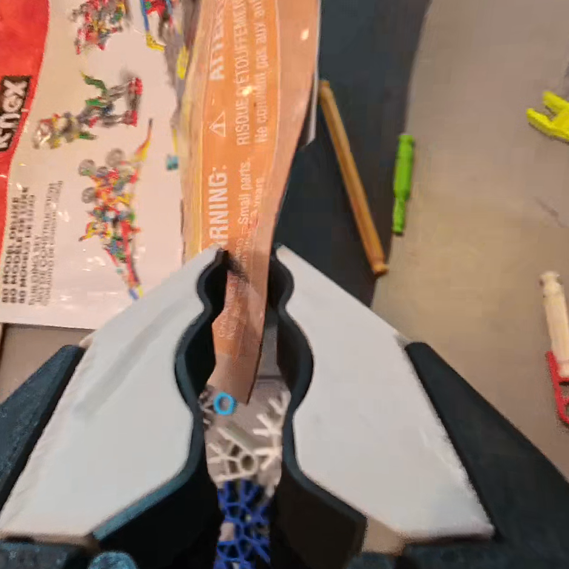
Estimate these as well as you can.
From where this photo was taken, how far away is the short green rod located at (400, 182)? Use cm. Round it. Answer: Approx. 19cm.
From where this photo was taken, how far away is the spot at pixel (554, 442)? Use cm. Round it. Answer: Approx. 16cm.
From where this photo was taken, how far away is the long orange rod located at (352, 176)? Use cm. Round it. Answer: Approx. 20cm.
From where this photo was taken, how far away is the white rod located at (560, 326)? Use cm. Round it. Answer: Approx. 16cm.
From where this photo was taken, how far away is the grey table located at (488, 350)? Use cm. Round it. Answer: Approx. 17cm.
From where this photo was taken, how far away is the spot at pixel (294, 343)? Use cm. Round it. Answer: Approx. 10cm.
